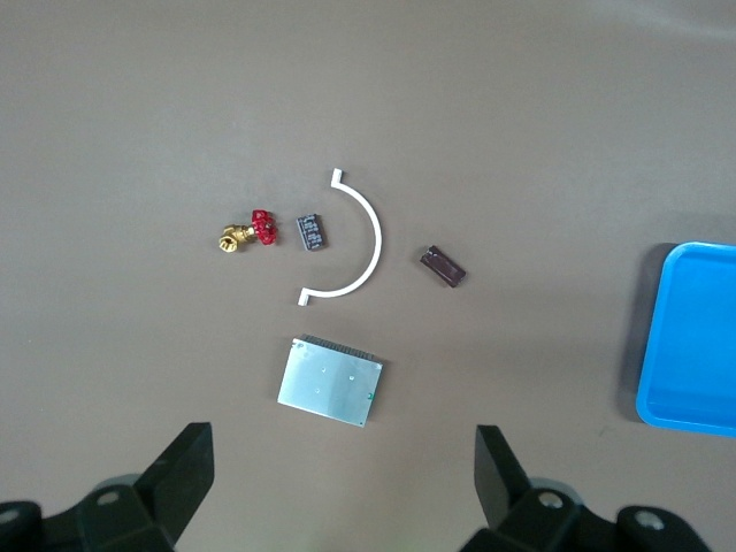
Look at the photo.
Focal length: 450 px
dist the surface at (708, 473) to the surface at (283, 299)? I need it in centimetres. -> roughly 68.3 centimeters
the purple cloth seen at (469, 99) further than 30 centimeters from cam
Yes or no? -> I can't spot any purple cloth.
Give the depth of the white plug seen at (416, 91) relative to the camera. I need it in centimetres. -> No white plug in view, so I can't say.
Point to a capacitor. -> (439, 268)
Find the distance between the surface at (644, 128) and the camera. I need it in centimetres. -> roughly 60.6 centimeters
